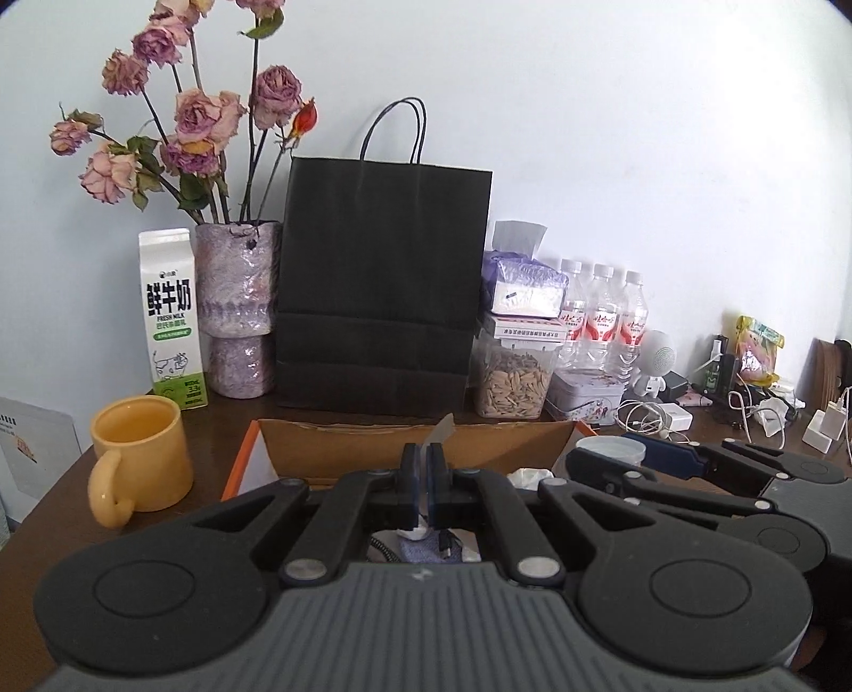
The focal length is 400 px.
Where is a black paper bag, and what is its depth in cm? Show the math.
Position in the image: (381, 288)
Edges: (281, 244), (480, 265)
Size in the image = √((480 − 281)² + (265 − 244)²) = 200 px
Actual size ≈ 24.8 cm
Distance from the camera = focal length × actual size / size in the image = 400 × 24.8 / 200 = 49.6 cm
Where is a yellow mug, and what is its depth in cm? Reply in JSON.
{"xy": [141, 453], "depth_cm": 26.2}
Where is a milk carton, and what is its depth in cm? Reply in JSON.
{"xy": [172, 320], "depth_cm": 41.7}
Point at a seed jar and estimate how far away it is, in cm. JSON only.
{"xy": [511, 381], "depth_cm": 52.7}
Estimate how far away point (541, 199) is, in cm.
56.5
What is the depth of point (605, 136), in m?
0.534
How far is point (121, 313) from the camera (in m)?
0.561
